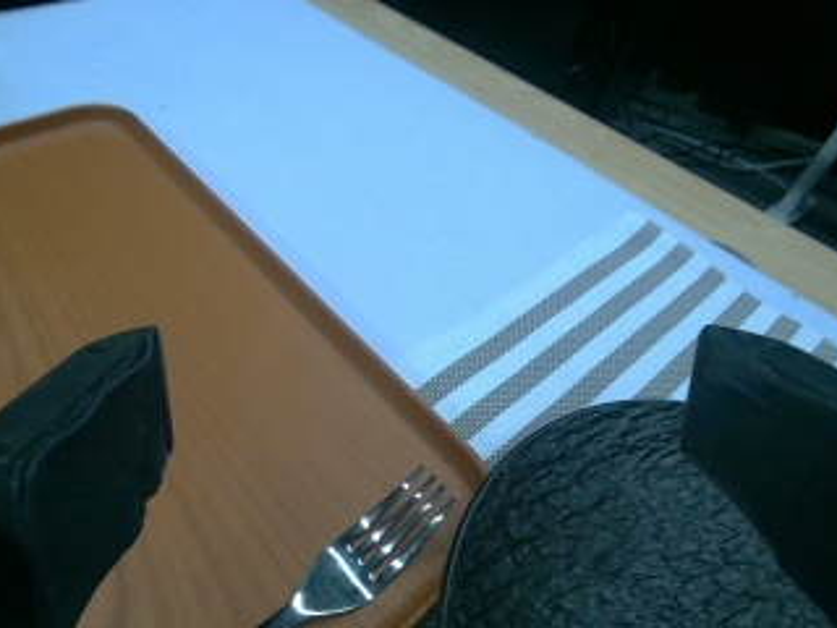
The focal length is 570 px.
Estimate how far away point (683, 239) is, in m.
0.359
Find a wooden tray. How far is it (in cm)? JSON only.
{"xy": [24, 239], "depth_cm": 30.9}
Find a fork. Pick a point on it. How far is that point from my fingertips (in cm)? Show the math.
Where the fingertips would meet: pixel (417, 357), depth ≈ 11.2 cm
Fork: pixel (359, 563), depth ≈ 21.2 cm
Forward = object depth − fingertip depth = 21.2 − 11.2 = 10.0 cm
Right of the fingertips ≈ -1.4 cm
Down from the fingertips ≈ 8.5 cm
Total distance = √(forward² + right² + down²) = √(10.0² + (-1.4)² + 8.5²) = 13.2 cm
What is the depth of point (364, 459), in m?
0.241
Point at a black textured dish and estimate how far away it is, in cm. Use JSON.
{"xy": [608, 542], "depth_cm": 21.6}
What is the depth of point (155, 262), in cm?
30.5
